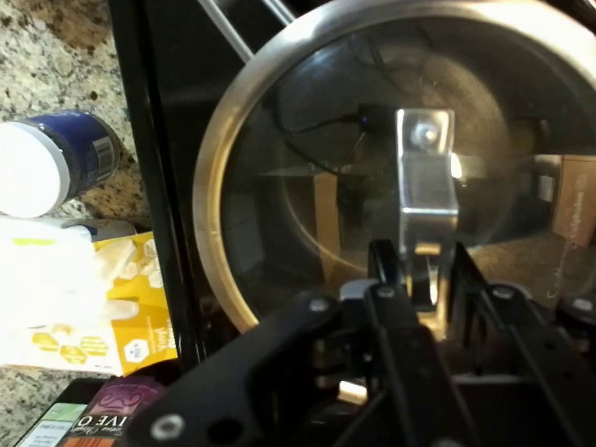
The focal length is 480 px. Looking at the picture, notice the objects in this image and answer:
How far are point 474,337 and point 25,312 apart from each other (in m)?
0.395

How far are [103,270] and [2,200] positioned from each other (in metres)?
0.083

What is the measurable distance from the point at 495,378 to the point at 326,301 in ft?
0.143

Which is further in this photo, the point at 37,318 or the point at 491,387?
the point at 37,318

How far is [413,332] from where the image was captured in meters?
0.100

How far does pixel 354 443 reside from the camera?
0.262ft

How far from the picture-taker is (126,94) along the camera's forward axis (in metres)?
0.328

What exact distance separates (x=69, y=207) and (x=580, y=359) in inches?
17.00

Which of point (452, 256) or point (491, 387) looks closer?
point (491, 387)

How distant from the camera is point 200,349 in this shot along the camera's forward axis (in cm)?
40.5

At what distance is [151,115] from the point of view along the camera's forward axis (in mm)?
332

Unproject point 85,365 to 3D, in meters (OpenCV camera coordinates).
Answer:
(-0.182, 0.122, 0.425)

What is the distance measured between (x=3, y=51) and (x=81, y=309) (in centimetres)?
21.3

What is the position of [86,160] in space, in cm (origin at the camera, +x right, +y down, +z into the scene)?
(-15.4, -4.6, 36.5)

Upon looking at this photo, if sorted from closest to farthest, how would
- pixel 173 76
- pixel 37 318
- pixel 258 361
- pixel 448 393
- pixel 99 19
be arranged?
pixel 448 393, pixel 258 361, pixel 173 76, pixel 99 19, pixel 37 318

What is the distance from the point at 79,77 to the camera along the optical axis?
39.6 centimetres

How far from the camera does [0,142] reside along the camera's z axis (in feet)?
1.102

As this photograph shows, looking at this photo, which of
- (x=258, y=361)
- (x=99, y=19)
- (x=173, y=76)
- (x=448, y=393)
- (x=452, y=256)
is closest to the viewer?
(x=448, y=393)

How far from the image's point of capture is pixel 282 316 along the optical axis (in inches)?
4.56

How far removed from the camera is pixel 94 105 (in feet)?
1.319

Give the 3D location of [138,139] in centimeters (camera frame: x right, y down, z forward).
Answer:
(-10.8, -5.8, 33.8)

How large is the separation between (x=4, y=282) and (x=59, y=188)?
12.3cm

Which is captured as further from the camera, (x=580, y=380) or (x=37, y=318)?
(x=37, y=318)
